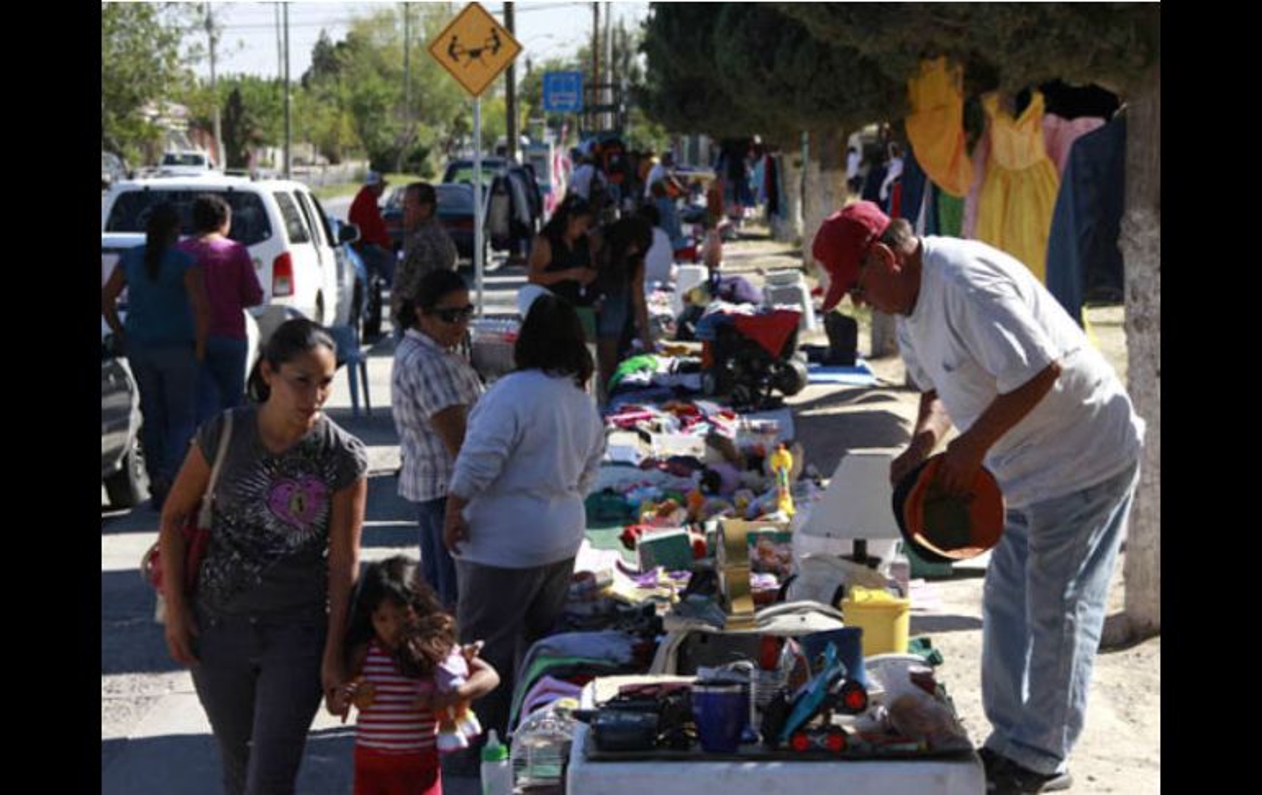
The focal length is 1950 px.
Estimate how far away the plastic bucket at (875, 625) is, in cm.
669.5
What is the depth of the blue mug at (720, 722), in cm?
510.2
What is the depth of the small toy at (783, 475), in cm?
998.4
